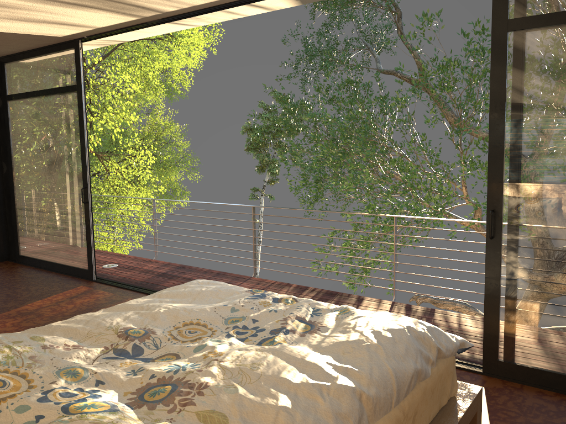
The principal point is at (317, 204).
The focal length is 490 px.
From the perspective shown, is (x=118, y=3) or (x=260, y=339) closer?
(x=260, y=339)

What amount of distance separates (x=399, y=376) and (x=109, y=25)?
395 centimetres

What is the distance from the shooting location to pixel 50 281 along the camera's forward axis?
17.0 ft

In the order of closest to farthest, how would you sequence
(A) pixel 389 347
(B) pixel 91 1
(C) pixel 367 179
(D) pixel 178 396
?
1. (D) pixel 178 396
2. (A) pixel 389 347
3. (B) pixel 91 1
4. (C) pixel 367 179

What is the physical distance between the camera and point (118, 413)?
1309mm

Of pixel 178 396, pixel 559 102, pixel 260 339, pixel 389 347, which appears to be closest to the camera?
pixel 178 396

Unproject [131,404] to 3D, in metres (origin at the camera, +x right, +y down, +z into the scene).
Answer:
(-0.56, 0.60, 1.46)

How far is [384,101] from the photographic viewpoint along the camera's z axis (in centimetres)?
964

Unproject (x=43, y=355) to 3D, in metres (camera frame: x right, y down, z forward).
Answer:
(-0.94, 0.52, 1.67)

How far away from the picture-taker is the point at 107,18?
3933mm

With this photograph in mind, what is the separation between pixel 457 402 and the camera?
2.09 meters

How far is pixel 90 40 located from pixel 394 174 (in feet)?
24.7

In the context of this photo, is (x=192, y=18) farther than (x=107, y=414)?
Yes

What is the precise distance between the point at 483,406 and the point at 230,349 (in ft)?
4.87

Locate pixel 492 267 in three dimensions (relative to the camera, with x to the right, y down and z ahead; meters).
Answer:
(1.02, 0.36, 2.83)

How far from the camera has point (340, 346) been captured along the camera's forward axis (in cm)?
188

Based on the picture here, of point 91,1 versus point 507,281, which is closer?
point 507,281

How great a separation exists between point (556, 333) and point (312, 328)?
1.46m

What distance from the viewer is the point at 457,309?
39.5ft

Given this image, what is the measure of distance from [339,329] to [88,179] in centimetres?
394

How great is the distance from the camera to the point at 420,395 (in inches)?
71.4

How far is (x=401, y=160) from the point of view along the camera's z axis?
23.2 ft

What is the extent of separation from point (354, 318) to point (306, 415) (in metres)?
0.78
